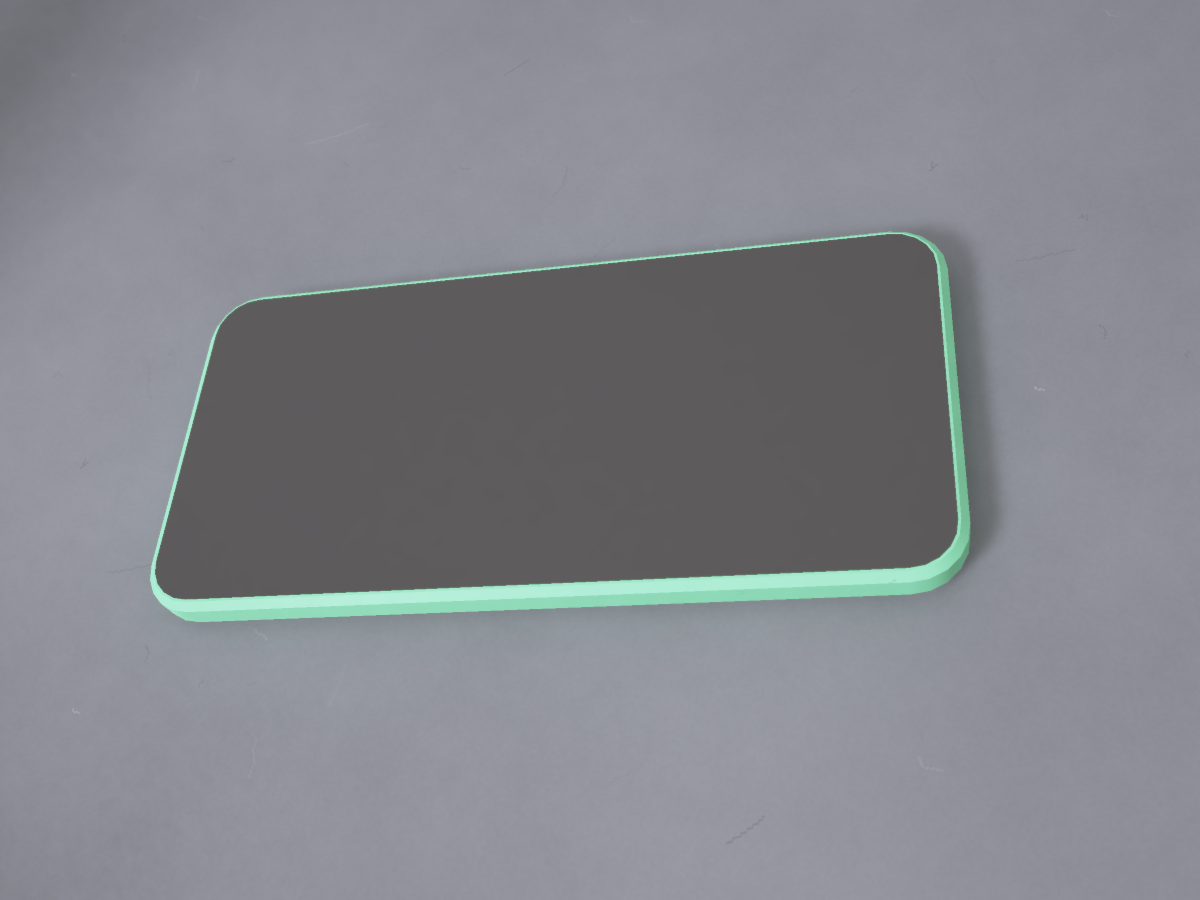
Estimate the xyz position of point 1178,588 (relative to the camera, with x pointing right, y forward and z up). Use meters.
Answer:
(0.097, 0.217, -0.023)

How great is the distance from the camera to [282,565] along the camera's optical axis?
254 millimetres

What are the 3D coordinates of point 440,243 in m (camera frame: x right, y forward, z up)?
(-0.037, 0.299, 0.048)

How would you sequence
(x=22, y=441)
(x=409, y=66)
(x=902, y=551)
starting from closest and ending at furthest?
(x=902, y=551) < (x=22, y=441) < (x=409, y=66)

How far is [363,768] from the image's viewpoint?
0.237m

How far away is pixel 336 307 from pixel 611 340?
0.215 feet

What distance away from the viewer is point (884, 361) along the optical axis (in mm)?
244

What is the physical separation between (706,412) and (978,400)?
0.051 m

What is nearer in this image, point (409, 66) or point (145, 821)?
point (145, 821)

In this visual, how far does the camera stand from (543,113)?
31.3 cm

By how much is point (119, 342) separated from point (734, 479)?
0.159m

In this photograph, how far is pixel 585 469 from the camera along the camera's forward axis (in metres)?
0.248

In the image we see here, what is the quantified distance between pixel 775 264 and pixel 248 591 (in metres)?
0.123

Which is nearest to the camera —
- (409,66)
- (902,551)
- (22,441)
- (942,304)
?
(902,551)

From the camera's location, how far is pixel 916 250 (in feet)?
0.839

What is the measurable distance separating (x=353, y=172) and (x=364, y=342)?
0.202 ft

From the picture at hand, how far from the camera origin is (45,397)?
30.5 cm

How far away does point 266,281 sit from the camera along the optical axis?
0.307 meters

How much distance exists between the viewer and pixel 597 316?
26.7cm

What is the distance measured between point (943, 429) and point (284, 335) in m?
0.143

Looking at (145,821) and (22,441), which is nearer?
(145,821)

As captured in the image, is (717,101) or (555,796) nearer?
(555,796)

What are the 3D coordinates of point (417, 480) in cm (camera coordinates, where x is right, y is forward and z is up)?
(-3.6, 25.7, -0.6)
